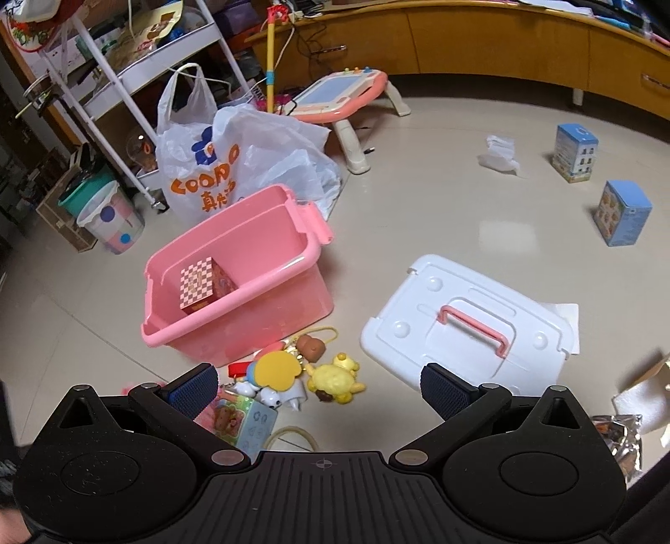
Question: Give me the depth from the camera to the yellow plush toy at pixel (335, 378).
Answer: Depth: 384 mm.

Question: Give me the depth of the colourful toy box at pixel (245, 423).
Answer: Depth: 355 mm.

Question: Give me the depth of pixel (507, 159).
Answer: Depth: 505 mm.

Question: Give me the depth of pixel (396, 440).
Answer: Depth: 353 mm.

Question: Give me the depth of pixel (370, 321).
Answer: Depth: 442 mm.

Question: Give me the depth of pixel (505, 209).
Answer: Depth: 490 mm.

